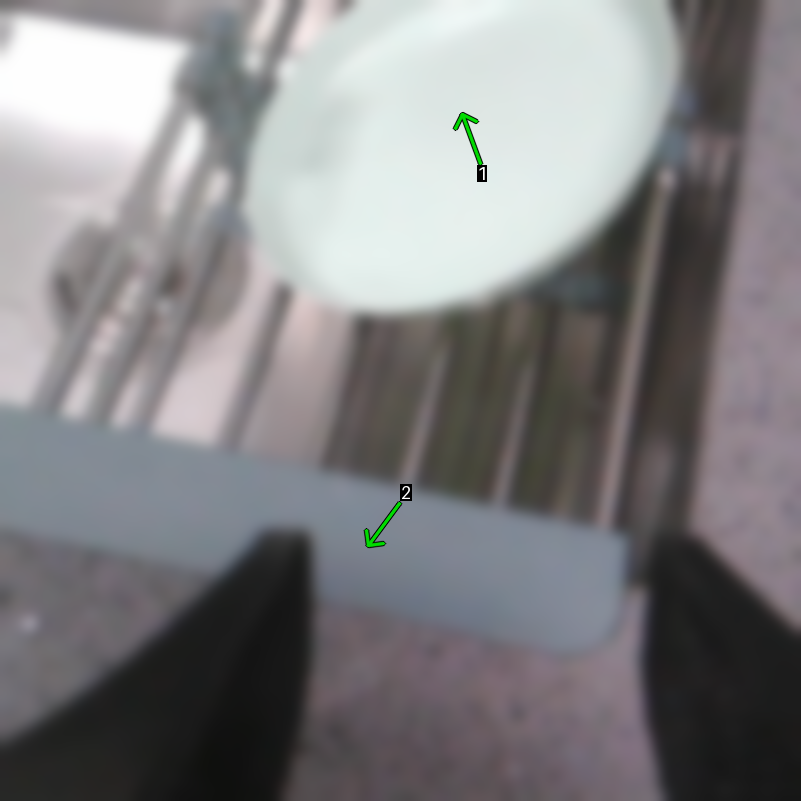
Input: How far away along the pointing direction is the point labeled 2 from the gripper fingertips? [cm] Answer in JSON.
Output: {"result_cm": 13.5}
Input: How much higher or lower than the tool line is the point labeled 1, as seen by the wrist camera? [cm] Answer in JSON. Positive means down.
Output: {"down_cm": -1.9}
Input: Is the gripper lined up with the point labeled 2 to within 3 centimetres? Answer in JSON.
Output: {"result": false}
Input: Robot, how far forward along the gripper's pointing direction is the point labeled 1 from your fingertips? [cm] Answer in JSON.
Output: {"result_cm": 32.5}
